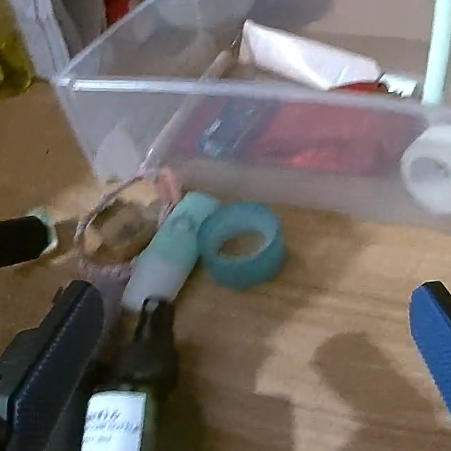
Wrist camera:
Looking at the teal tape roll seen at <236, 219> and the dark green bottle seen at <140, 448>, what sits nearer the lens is the dark green bottle.
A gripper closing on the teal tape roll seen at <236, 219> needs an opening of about 39 mm.
